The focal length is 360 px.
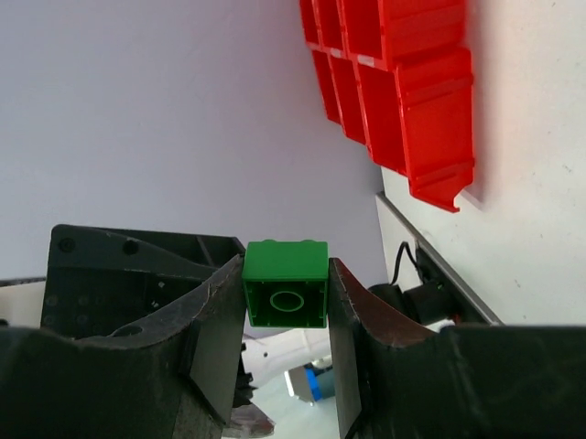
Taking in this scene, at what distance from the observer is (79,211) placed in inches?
27.66

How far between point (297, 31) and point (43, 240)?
25.18 inches

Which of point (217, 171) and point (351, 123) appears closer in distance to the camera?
point (351, 123)

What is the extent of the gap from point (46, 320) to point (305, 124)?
586 mm

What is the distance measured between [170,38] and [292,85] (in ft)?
0.72

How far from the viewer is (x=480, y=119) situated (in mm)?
354

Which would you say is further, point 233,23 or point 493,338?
point 233,23

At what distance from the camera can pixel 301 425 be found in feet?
8.62

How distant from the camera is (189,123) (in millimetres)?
664

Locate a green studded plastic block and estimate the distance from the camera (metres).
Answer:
(286, 274), 0.128 metres

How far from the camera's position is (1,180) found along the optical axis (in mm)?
646

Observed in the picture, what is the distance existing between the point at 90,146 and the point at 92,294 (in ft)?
1.81

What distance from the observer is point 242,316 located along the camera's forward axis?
127mm

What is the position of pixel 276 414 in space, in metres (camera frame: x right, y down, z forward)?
(-0.186, 1.520, 2.748)

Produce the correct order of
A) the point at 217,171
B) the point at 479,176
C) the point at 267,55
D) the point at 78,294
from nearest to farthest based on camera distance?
1. the point at 78,294
2. the point at 479,176
3. the point at 267,55
4. the point at 217,171

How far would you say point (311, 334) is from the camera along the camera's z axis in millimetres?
541

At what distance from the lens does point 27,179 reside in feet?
2.15

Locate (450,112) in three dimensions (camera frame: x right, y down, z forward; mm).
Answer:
(149, -104, 354)
